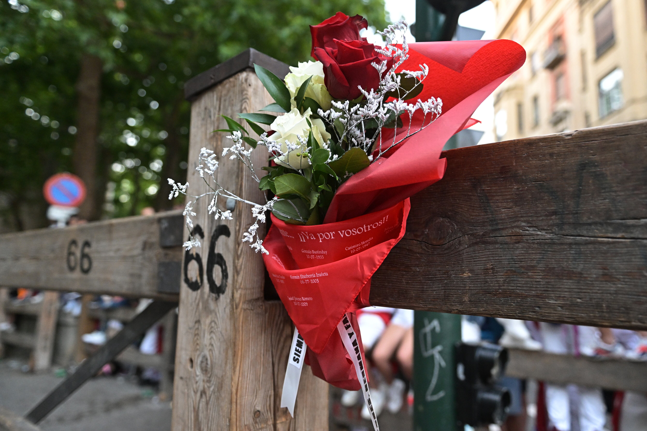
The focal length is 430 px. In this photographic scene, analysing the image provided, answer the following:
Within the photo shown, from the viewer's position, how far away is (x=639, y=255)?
2.41 feet

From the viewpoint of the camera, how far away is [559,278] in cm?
81

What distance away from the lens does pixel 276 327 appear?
4.17 feet

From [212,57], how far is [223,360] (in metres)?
8.17

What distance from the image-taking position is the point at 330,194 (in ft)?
3.31

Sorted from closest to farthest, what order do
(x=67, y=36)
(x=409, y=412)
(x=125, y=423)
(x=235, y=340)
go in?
1. (x=235, y=340)
2. (x=409, y=412)
3. (x=125, y=423)
4. (x=67, y=36)

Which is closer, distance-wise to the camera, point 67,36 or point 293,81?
point 293,81

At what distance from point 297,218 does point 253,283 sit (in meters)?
0.31

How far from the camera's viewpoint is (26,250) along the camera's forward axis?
8.54 ft

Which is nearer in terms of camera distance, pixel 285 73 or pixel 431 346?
pixel 285 73

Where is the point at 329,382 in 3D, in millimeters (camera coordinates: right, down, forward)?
(16, 409, 1062)

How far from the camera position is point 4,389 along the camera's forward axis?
553cm

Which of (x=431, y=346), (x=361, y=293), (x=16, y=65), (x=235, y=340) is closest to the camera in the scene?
(x=361, y=293)

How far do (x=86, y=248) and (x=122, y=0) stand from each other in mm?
6815

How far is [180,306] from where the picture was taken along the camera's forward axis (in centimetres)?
142

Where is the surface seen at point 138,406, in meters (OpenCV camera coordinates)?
(-2.11, 2.17, 4.95)

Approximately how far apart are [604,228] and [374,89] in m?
0.53

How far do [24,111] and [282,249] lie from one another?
1245 cm

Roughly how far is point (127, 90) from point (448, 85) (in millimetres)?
11153

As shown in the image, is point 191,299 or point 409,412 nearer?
point 191,299

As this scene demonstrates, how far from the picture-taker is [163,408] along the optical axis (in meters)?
4.91

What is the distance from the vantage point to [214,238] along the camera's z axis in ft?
4.34

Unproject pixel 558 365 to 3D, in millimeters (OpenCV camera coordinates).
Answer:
(1701, 1090, 3152)
